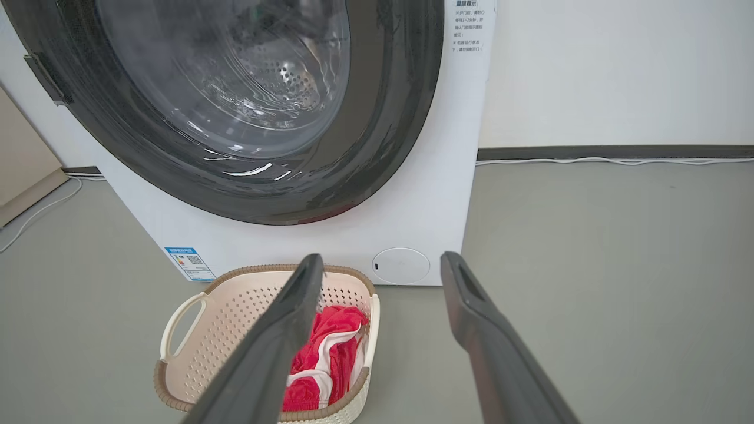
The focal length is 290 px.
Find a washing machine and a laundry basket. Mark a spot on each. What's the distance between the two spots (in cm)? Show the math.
Washing machine: at (278, 113), depth ~ 41.5 cm
Laundry basket: at (237, 298), depth ~ 52.9 cm
Gap across the image ~ 31.3 cm
Depth gap = 52.9 - 41.5 = 11.4 cm
Total distance = sqrt(gap across the image**2 + depth gap**2) = sqrt(31.3**2 + 11.4**2) = 33.3 cm
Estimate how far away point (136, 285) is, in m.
0.71
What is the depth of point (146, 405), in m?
0.49
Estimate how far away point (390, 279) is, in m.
0.64
